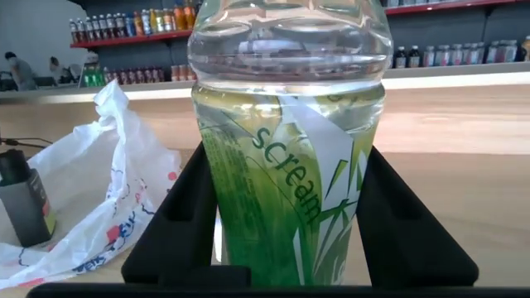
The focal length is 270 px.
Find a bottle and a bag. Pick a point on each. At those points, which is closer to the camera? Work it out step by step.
Bottle: at (284, 116), depth ~ 7.3 cm
Bag: at (100, 140), depth ~ 52.4 cm
Depths: 7.3 < 52.4
Closer to the camera: bottle
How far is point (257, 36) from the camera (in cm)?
7.4
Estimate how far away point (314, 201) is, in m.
0.08
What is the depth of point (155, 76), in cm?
223.4
